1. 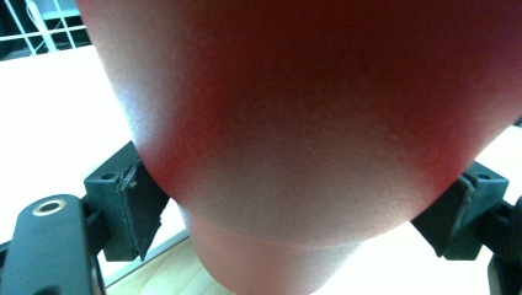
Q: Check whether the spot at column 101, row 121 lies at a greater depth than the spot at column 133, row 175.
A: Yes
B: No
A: A
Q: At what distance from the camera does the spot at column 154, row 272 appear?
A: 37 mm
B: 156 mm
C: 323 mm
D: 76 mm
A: B
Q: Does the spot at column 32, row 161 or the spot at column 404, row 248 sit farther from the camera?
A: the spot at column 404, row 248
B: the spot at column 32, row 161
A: B
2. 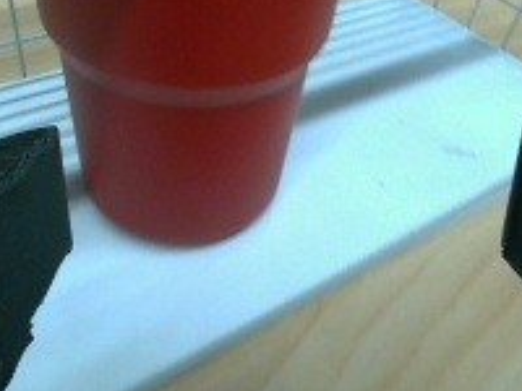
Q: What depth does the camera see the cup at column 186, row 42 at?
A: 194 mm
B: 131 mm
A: B
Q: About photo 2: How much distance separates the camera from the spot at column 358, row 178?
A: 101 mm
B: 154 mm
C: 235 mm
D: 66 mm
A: C
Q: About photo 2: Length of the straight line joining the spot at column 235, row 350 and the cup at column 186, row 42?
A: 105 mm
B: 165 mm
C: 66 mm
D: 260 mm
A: A
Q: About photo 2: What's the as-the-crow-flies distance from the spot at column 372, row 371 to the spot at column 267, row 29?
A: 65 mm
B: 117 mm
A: B
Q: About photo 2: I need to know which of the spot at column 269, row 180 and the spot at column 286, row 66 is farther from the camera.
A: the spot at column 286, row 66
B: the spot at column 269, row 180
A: B
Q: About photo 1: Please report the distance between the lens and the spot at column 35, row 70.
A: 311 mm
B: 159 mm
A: A
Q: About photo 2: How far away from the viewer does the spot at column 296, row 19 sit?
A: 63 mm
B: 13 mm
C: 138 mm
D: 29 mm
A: C
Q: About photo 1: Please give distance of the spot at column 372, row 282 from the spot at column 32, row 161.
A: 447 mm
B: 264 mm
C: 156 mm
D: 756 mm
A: B
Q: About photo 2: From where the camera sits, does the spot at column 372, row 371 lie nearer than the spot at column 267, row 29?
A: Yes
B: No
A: B
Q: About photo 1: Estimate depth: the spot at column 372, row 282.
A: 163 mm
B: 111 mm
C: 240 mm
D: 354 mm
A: A
